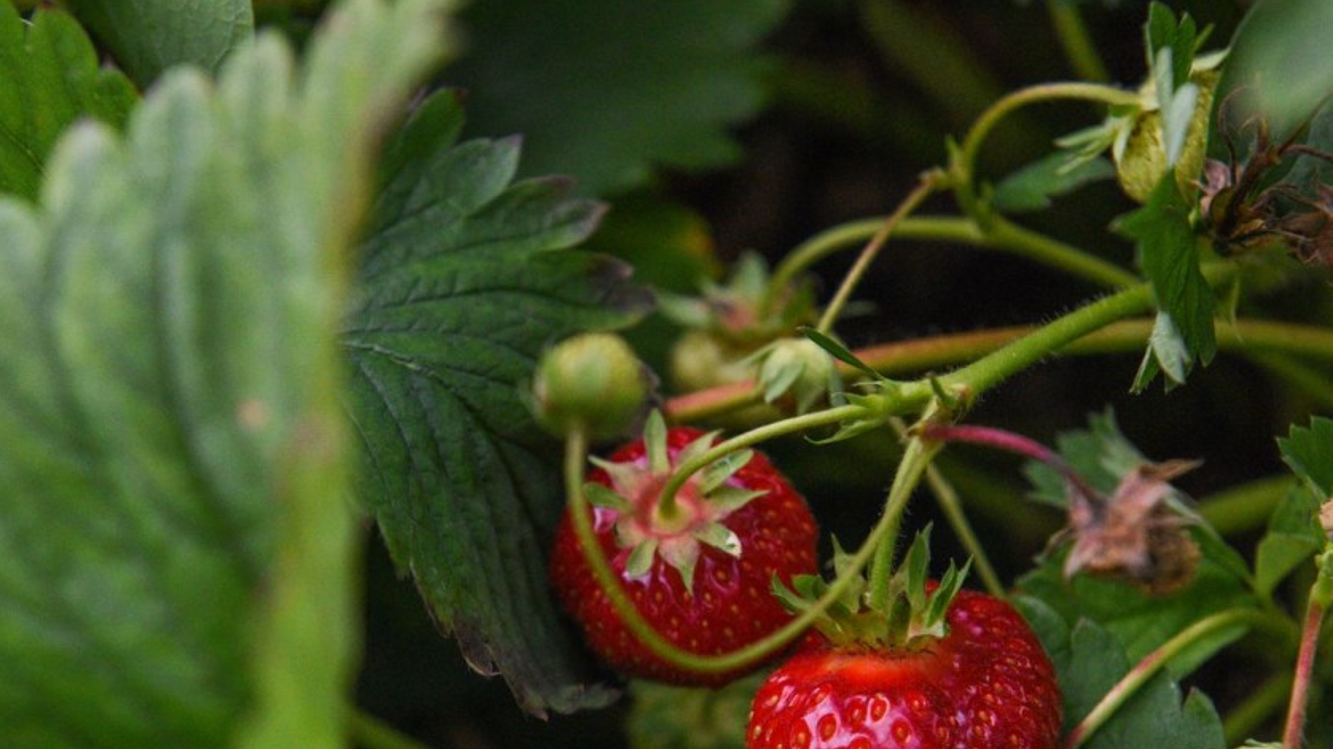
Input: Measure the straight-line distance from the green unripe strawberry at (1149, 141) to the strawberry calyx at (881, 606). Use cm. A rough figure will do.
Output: 6 cm
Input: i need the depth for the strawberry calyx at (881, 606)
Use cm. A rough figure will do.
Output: 25 cm
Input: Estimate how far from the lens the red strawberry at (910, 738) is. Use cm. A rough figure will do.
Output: 24 cm
